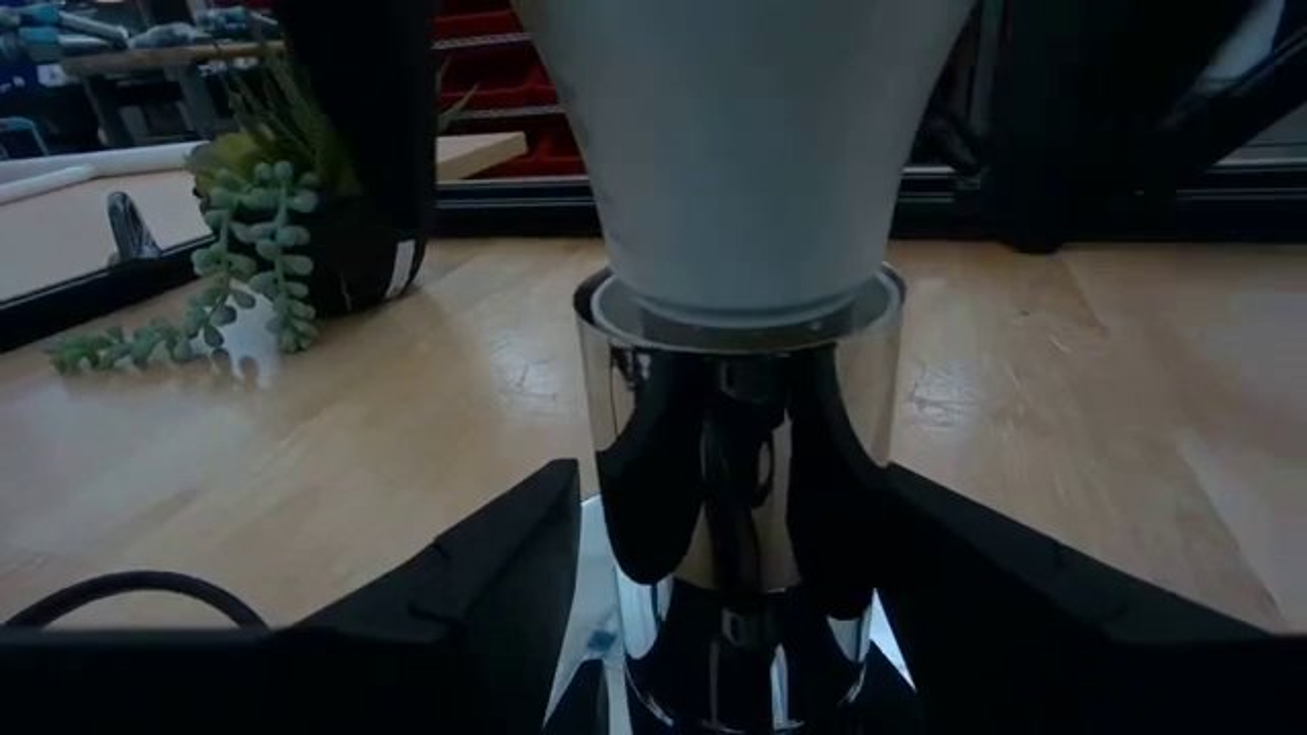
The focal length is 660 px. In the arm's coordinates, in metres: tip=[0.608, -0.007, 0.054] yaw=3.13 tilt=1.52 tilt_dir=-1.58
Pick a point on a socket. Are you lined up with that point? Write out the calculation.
Socket: at (738, 491)
Where the gripper would land if it went straight down: (723, 666)
Offset right in the picture ≈ 0.001 m
Offset up in the picture ≈ -0.025 m, ignoring height (the point only appears above the landing spot because of the viewpoint)
Picture right, in the arm's axes = (cos(yaw), sin(yaw)) = (cos(3.13), sin(3.13)) = (-1.000, 0.012)
Picture up, in the arm's axes = (-sin(yaw), cos(yaw)) = (-0.012, -1.000)
Move = offset right · picture right + offset up · picture up = 0.001 · (-1.000, 0.012) + (-0.025) · (-0.012, -1.000) = (-0.001, 0.025) m
Target = tip + move = (0.608, -0.007) + (-0.001, 0.025) = (0.607, 0.018) m
Distance to move = √((-0.001)² + 0.025²) = 0.025 m
Lined up (within 0.02 m)? 0.025 ≥ 0.02, so no
